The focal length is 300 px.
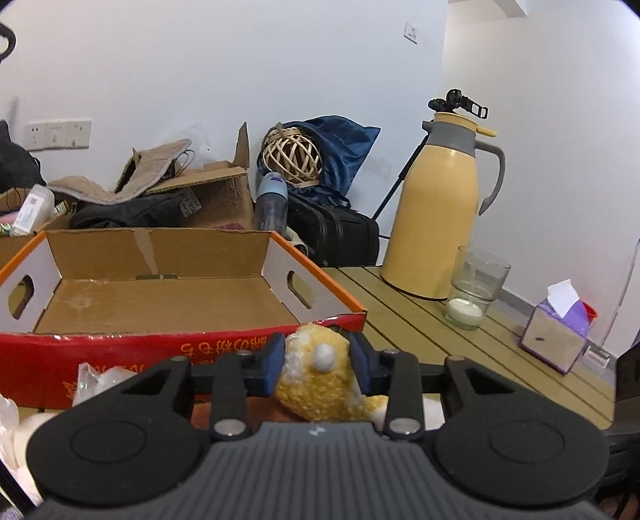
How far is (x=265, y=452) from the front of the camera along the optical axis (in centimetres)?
5.2

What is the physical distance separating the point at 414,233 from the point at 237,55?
811 mm

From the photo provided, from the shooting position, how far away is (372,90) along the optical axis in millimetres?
1034

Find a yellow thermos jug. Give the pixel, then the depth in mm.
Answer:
(440, 224), 431 mm

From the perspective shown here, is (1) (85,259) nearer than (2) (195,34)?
Yes

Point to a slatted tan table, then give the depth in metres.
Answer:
[420,320], 0.396 metres

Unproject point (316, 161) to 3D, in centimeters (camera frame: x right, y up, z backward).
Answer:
(-0.8, 31.7, -85.8)

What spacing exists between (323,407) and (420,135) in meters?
1.368

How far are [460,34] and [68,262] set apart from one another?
1.925m

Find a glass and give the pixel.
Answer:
(476,292)

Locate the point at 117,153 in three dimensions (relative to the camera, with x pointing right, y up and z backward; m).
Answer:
(-0.614, 0.346, -0.708)

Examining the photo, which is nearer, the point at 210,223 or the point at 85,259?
the point at 85,259

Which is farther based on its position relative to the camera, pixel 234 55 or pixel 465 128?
pixel 234 55

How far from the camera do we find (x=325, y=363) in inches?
5.41

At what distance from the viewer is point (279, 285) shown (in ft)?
1.246

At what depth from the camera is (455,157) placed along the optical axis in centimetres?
41.4

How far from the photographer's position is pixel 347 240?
30.41 inches

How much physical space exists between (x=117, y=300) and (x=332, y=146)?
0.733 m

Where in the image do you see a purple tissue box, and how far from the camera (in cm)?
(556,336), 30.9 cm

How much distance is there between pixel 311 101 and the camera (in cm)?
94.5

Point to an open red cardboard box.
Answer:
(168, 304)

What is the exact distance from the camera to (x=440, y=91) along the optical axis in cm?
119.1
